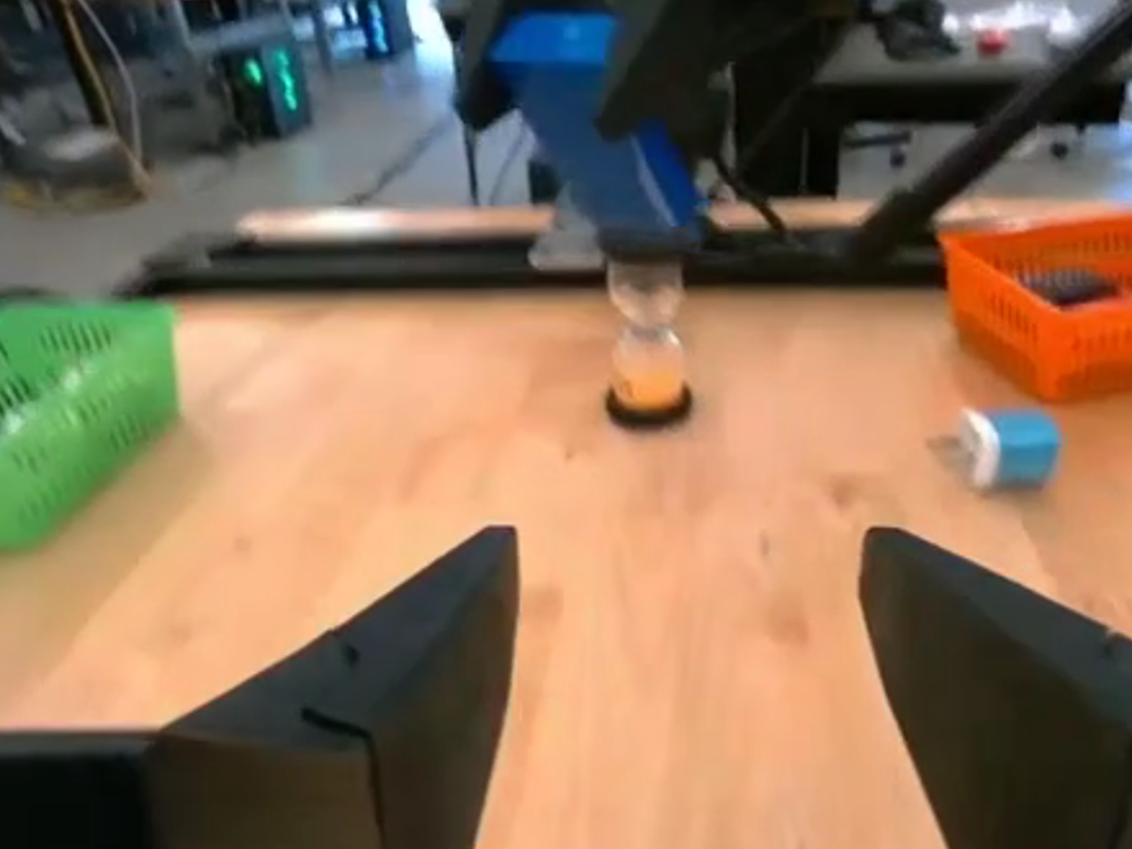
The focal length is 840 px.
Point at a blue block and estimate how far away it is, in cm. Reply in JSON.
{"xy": [636, 196], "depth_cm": 21.4}
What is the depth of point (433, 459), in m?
0.407
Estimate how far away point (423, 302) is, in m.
0.566
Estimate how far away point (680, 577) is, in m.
0.328
